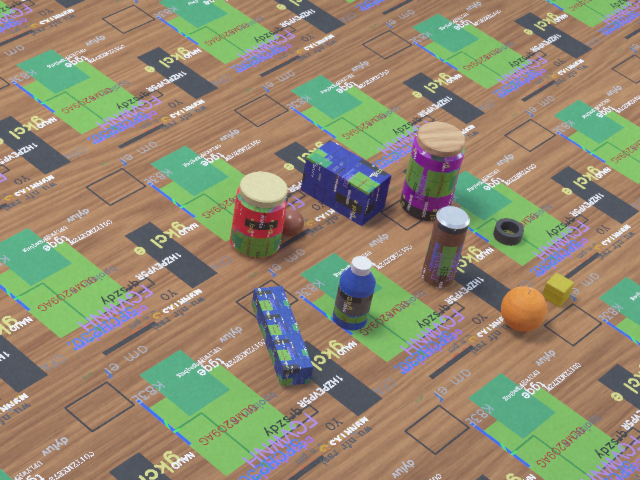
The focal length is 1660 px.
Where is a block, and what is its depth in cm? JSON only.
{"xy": [557, 289], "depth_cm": 264.3}
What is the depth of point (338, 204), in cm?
274.6
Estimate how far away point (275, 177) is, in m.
2.609
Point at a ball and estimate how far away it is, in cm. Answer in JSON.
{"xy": [293, 223], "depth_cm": 266.5}
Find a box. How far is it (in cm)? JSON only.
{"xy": [282, 336], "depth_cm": 246.6}
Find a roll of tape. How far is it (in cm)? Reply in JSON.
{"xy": [505, 236], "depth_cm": 274.7}
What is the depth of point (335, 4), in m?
3.230
